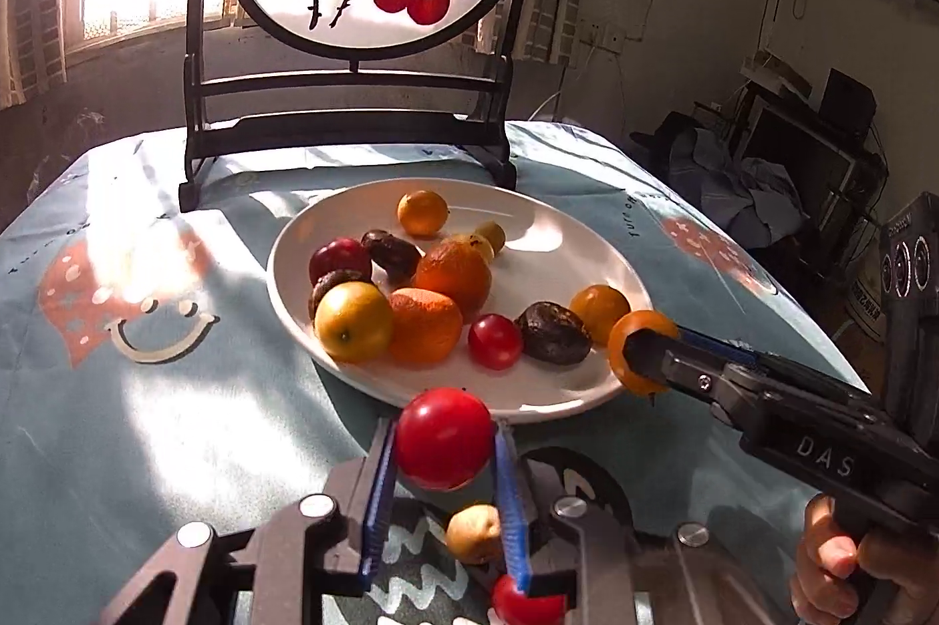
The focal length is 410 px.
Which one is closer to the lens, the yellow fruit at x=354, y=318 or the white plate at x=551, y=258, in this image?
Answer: yellow fruit
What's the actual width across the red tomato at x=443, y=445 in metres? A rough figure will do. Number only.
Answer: 0.03
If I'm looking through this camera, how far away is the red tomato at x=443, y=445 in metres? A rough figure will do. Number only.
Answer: 0.11
